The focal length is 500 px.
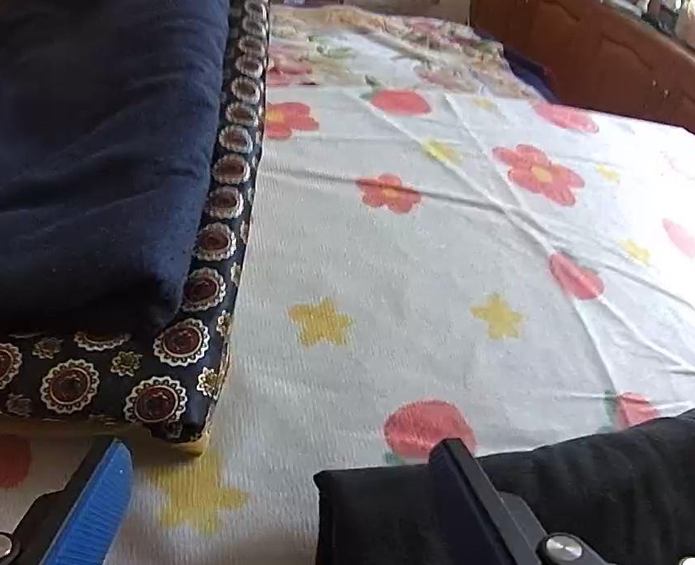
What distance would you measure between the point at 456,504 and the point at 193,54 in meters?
0.184

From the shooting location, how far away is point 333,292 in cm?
20.3

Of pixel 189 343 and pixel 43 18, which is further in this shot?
pixel 43 18

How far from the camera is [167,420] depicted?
11.5 cm

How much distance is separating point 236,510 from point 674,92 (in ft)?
5.278

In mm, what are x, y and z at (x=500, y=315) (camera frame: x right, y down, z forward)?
(66, 13, 210)

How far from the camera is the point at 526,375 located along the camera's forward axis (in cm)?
19.0

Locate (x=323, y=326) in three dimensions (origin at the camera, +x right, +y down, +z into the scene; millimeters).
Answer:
(-9, 17, 190)

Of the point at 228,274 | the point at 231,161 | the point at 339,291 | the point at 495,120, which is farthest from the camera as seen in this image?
the point at 495,120

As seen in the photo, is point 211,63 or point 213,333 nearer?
point 213,333

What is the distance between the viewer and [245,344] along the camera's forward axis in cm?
17.9

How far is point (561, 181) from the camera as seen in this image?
30.3 centimetres

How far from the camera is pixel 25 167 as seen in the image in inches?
5.57

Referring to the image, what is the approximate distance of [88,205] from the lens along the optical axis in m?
0.135

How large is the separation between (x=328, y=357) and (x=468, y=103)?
263 mm

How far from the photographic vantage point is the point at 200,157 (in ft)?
0.528

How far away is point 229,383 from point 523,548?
0.385 feet

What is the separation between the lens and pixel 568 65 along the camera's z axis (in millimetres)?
1594

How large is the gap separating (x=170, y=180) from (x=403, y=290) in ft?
0.351

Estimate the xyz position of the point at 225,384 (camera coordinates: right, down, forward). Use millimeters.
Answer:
(-41, 35, 166)

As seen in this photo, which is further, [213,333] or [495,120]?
[495,120]

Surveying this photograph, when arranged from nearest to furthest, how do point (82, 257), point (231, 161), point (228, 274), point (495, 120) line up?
point (82, 257)
point (228, 274)
point (231, 161)
point (495, 120)

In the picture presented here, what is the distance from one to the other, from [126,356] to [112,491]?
1.44 inches
